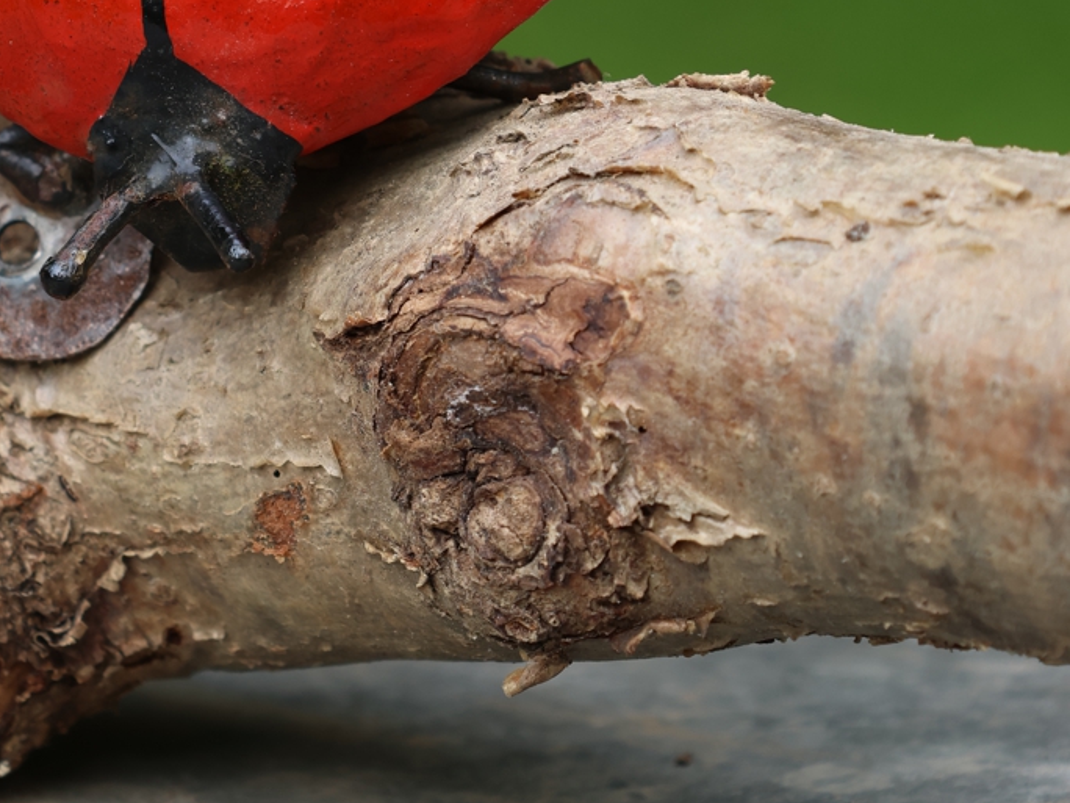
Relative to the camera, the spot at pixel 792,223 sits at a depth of 30.7 cm.
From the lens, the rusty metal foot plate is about 35.8 cm away.
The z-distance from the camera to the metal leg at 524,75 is 35.0 cm.
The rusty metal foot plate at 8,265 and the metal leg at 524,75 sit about 5.7 cm from each other.
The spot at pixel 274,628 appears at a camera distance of 35.4 cm.
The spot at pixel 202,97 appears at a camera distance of 32.6 cm.
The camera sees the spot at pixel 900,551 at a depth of 29.9 cm.
